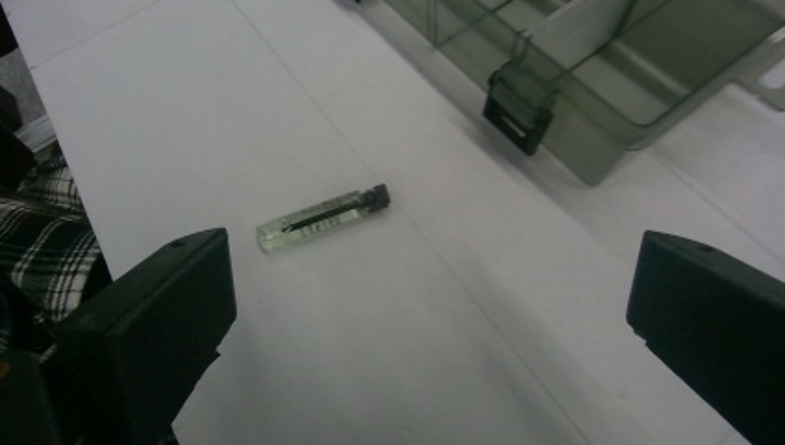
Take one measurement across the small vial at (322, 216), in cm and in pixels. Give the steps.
Real size ≈ 5.2 cm
Endpoints: (258, 240), (387, 193)
Size in pixels = √((387 - 258)² + (240 - 193)²) = 137 px
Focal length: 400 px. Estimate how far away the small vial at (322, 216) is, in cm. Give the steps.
Distance from the camera = focal length · real size / size in pixels = 400 · 5.2 / 137 = 15.2 cm
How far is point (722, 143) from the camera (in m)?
0.16
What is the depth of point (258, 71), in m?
0.19
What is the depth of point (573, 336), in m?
0.14
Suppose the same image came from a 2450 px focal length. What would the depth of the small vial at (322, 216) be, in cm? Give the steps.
Distance from the camera = focal length · real size / size in pixels = 2450 · 5.2 / 137 = 93.0 cm
